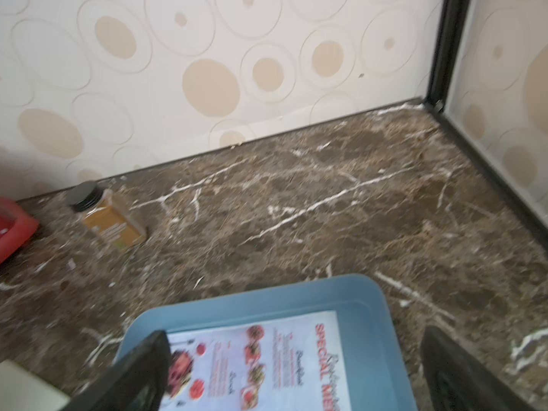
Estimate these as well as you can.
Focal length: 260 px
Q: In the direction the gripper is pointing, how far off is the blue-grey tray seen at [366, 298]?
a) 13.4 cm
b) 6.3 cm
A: a) 13.4 cm
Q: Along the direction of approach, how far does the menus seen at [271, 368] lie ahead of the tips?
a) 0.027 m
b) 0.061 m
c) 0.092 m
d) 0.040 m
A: c) 0.092 m
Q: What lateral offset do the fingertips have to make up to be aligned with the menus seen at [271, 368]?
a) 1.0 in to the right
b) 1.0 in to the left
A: b) 1.0 in to the left
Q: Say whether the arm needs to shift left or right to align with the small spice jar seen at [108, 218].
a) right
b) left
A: b) left
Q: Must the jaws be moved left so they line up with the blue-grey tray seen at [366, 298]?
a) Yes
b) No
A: b) No
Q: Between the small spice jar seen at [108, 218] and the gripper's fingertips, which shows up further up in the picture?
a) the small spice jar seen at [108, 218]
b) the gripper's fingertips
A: a) the small spice jar seen at [108, 218]
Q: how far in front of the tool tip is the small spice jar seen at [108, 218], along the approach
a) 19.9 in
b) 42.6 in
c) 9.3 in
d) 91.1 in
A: c) 9.3 in
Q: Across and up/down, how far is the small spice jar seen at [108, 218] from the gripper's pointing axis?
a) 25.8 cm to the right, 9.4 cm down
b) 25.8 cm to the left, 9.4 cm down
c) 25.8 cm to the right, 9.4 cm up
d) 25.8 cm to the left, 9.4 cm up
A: b) 25.8 cm to the left, 9.4 cm down
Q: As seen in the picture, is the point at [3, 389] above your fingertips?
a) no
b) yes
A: a) no
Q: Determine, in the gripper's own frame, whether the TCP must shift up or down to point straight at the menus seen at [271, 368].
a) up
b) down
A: b) down
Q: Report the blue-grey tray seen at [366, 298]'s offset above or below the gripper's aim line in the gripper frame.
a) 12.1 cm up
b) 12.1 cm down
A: b) 12.1 cm down
